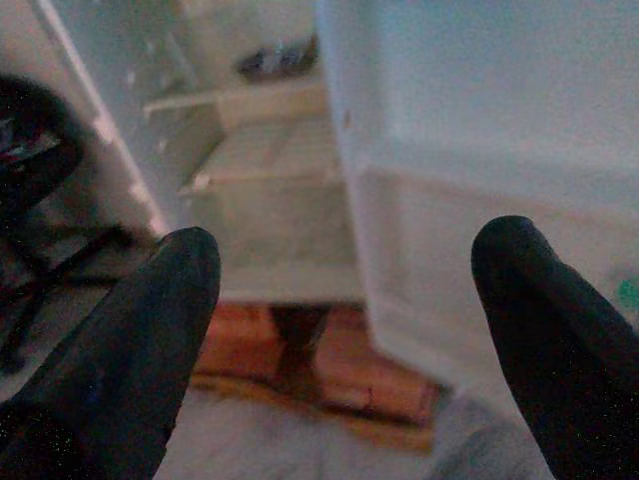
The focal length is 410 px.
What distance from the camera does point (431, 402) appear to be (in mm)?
788

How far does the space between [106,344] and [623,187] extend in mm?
376

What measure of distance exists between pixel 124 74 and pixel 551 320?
29.78 inches

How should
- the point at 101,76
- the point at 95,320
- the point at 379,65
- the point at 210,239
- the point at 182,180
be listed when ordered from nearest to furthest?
the point at 95,320 → the point at 210,239 → the point at 379,65 → the point at 101,76 → the point at 182,180

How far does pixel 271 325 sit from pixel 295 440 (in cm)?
24.2

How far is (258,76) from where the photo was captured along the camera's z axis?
2.123 feet

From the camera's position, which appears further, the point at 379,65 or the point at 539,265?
the point at 379,65

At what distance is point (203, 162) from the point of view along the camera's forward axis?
0.845m

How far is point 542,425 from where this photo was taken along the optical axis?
0.074 m

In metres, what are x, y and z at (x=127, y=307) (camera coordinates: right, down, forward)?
(-0.032, 0.012, 0.067)

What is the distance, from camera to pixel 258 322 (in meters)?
0.903

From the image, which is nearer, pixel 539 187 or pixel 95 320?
pixel 95 320

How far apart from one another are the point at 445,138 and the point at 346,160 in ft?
0.339

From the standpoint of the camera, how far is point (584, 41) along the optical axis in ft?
0.943

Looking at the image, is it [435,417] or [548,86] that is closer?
[548,86]

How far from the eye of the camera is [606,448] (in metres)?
0.060

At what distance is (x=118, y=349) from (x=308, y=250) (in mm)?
795

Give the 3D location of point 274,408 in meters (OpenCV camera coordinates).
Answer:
(-0.096, 0.378, 0.889)

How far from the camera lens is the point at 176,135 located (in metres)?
0.795

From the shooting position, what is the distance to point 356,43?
38.2 cm

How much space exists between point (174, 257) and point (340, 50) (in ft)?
1.128

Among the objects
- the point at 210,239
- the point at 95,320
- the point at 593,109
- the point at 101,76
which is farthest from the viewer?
the point at 101,76

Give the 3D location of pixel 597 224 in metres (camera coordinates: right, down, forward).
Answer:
(0.245, -0.011, 0.351)
